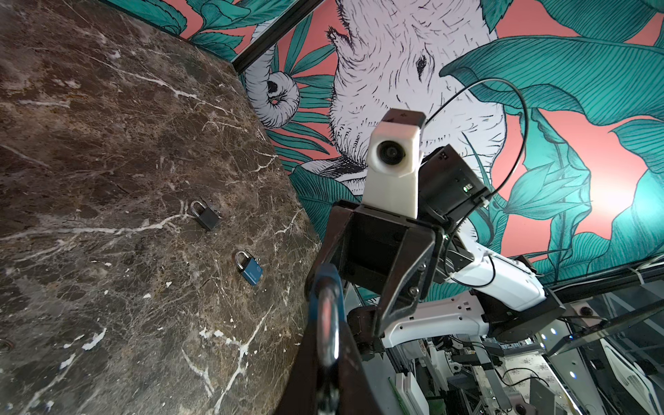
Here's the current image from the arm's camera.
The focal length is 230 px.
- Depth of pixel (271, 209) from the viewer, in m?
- About 0.591 metres.
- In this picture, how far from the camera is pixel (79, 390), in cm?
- About 21.1 centimetres.
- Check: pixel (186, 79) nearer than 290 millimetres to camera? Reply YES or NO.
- NO.
